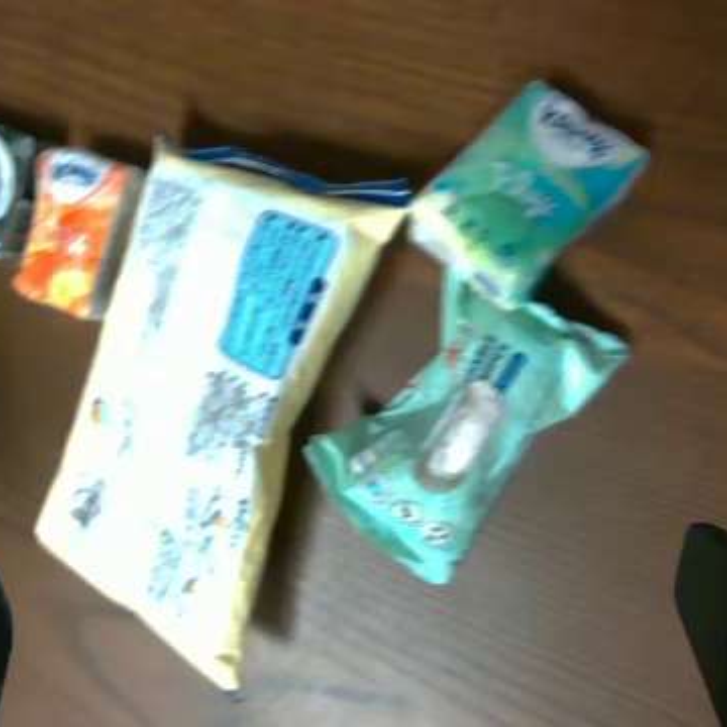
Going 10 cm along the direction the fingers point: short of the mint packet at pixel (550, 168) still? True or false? True.
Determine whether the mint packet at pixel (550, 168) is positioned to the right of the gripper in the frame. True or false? True.
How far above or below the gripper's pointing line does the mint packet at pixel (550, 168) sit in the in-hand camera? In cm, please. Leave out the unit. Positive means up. 3.7
